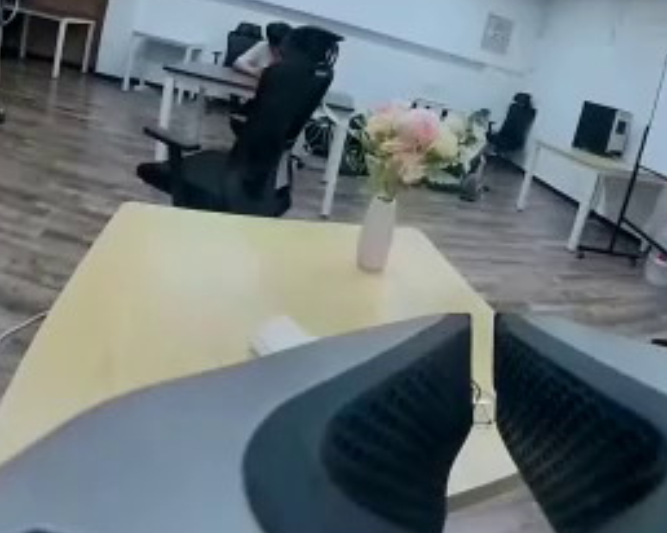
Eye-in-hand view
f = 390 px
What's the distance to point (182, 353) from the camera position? About 1.6 ft
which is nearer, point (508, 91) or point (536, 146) Point (536, 146)
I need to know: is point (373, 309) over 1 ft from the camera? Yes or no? Yes
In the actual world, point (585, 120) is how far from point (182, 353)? About 12.4 ft
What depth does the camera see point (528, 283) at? About 7.7 ft
